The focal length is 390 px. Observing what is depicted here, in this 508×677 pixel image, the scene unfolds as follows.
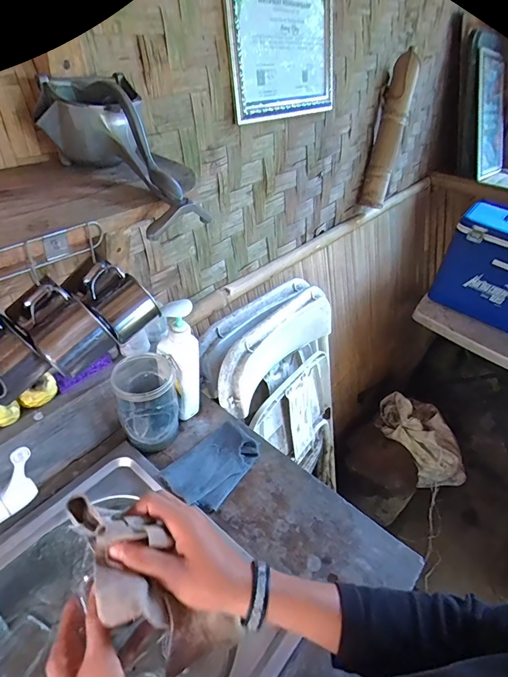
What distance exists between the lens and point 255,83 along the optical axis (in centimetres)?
78.9

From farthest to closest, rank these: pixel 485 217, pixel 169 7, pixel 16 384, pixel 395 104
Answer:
pixel 485 217, pixel 395 104, pixel 169 7, pixel 16 384

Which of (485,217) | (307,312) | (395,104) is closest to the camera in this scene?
(307,312)

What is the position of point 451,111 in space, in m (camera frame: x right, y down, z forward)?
(0.787, -0.904, 1.570)

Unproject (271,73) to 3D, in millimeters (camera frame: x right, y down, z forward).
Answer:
(37, -546, 809)

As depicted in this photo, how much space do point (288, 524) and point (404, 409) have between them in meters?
1.031

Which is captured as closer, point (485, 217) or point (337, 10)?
point (337, 10)

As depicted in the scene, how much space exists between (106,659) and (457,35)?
2.003m

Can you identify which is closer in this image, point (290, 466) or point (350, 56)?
point (290, 466)

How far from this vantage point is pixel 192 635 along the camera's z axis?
368 millimetres

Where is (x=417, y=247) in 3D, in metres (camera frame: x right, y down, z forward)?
(0.704, -0.391, 1.697)

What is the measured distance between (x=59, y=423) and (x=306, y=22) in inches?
37.54

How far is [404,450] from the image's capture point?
1469 mm

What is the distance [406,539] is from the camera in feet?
4.727

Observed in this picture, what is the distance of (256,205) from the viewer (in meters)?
0.933

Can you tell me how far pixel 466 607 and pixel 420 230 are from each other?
1587mm

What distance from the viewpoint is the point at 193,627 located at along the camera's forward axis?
0.371m

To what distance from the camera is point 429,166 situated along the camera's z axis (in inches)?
64.34

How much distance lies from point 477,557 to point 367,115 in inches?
60.23

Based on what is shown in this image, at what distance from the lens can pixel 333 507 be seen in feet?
2.051

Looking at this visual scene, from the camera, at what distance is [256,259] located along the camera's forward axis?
986 mm

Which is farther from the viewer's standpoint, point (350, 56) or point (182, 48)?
point (350, 56)

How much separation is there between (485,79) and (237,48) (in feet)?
4.369
